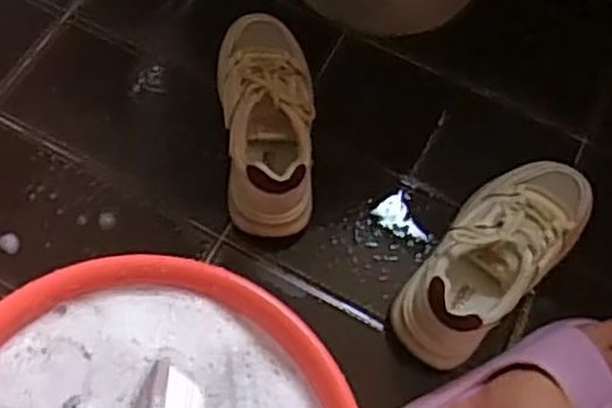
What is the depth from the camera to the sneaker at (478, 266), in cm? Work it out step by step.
Edges: (572, 167), (404, 347)
True span across the view ≈ 23.6 cm
Apparent span = √((572 - 404)² + (347 - 167)²) = 246 px
Focal length ≈ 740 px
Distance from the camera = focal length · true span / apparent span = 740 · 23.6 / 246 = 71.0 cm
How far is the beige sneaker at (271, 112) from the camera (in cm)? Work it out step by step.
Edges: (258, 13), (278, 237)
True span across the view ≈ 23.6 cm
Apparent span = √((278 - 258)² + (237 - 13)²) = 225 px
Distance from the camera = focal length · true span / apparent span = 740 · 23.6 / 225 = 77.6 cm
